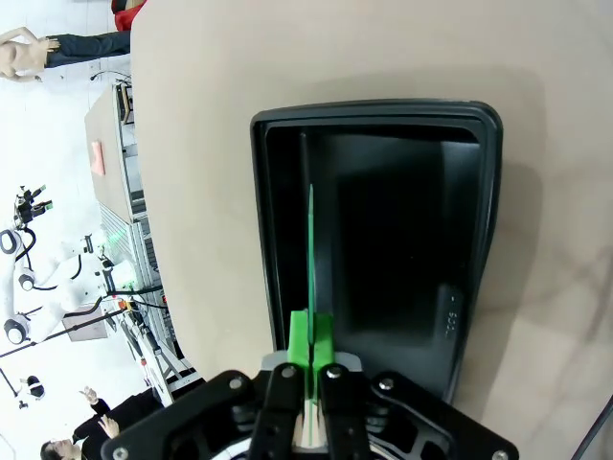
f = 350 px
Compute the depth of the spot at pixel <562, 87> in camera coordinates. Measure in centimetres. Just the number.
9.2
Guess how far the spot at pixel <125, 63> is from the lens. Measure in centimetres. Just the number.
241.8
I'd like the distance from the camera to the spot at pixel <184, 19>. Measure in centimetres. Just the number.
28.2
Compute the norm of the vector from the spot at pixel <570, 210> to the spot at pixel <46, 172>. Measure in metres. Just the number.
3.045
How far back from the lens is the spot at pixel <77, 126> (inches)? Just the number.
89.2
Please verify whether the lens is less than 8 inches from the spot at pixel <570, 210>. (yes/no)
yes
